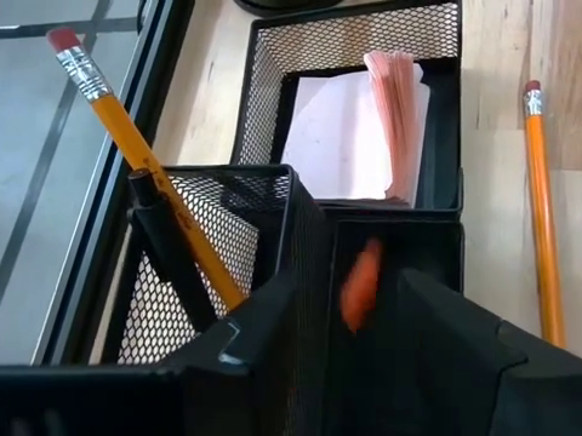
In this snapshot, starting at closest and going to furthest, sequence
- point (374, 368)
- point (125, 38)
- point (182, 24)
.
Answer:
point (374, 368), point (182, 24), point (125, 38)

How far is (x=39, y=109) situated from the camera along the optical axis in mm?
1779

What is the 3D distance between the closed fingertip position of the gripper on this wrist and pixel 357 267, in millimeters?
80

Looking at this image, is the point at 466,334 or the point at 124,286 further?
the point at 124,286

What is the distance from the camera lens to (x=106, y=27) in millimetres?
1786

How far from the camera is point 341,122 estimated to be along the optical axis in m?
0.212

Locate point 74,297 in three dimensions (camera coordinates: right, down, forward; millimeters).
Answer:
(-129, 48, 243)

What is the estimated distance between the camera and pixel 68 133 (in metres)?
1.665

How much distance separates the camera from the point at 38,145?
1711mm

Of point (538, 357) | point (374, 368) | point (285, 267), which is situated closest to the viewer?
point (538, 357)

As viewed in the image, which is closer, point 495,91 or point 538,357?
point 538,357

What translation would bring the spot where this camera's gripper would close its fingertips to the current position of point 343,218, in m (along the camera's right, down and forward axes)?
(0.005, -0.020, 0.063)

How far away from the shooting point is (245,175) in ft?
0.405

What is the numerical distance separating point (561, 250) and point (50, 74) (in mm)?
2142

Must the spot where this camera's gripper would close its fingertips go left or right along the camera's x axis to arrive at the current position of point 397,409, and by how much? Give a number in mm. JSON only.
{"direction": "right", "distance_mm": 29}

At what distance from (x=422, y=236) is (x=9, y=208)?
189.9cm

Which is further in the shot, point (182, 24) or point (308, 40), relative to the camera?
point (182, 24)

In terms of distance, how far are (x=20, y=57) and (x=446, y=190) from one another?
91.86 inches

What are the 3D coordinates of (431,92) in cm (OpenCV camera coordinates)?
(7.6, -6.8, 20.8)

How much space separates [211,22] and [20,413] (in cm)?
30.2

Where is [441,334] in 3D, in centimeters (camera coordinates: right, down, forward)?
(3.0, 2.3, 7.6)

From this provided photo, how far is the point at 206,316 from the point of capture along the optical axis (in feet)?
0.443

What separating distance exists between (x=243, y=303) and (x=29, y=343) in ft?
5.405

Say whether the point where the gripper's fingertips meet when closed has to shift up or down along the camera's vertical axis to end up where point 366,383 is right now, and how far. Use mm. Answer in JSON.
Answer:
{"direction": "down", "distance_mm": 56}

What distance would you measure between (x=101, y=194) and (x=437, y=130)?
0.208 m

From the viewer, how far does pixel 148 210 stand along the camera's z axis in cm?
11.7

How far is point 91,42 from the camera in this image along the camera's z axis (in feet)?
5.878
